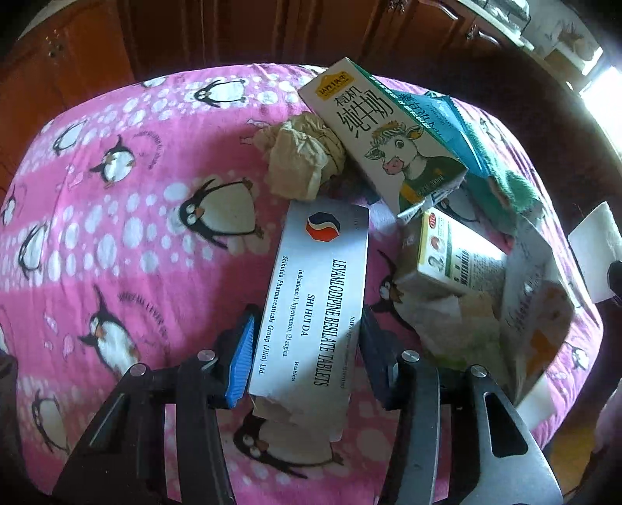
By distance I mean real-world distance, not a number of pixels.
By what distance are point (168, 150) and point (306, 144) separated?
11.3cm

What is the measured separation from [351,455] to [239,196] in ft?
0.57

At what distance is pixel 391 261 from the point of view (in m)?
0.15

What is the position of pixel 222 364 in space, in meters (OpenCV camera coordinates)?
(-0.029, 0.038, 0.073)

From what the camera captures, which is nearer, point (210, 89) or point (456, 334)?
point (456, 334)

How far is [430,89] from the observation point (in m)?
1.00

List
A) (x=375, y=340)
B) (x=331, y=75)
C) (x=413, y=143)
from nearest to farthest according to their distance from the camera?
(x=375, y=340) → (x=413, y=143) → (x=331, y=75)

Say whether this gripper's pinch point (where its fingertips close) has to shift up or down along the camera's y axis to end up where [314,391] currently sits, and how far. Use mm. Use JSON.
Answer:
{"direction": "down", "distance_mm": 25}

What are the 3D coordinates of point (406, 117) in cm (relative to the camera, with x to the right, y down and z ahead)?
(5.6, -7.7, 11.0)

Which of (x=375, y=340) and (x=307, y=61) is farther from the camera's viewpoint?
(x=307, y=61)

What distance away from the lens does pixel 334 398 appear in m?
0.09

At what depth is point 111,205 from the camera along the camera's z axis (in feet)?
0.42

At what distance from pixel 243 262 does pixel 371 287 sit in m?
0.08

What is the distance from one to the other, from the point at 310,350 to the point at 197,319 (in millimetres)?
65

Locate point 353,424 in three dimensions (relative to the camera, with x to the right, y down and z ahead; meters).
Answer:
(0.026, 0.097, 0.110)

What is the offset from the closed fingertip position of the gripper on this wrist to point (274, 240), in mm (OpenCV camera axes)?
(-19, -43, 11)

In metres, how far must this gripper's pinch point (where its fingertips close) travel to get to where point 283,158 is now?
0.09

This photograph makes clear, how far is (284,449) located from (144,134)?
0.25 m

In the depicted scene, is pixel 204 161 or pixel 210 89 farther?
pixel 210 89

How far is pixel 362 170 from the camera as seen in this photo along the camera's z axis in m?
0.13

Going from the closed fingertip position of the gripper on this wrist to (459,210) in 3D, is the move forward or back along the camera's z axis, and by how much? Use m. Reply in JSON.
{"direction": "forward", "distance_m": 0.048}

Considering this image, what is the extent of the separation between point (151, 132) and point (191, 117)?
38mm

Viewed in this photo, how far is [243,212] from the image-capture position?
145 mm

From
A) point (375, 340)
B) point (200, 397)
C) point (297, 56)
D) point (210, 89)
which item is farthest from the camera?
point (297, 56)

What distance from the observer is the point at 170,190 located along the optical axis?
0.14 metres

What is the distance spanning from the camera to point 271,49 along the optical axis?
778mm

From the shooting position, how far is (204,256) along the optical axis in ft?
0.43
